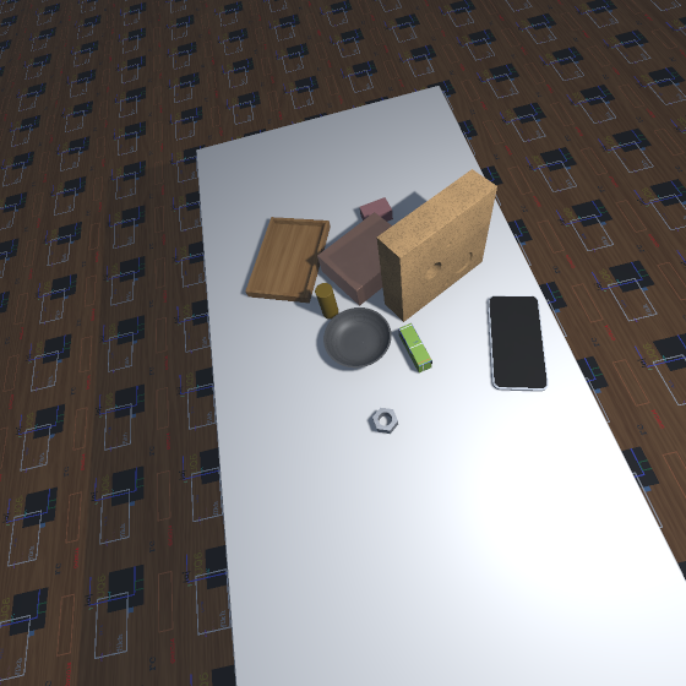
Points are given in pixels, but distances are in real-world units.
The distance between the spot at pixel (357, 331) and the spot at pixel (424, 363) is 12.8 cm.
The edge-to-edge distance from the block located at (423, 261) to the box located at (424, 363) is 2.0 cm.
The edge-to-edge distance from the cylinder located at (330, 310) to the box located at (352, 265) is 2.8 cm.
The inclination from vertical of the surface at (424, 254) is 0 deg.
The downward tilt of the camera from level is 62 deg.
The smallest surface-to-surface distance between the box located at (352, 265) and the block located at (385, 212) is 0.9 cm.
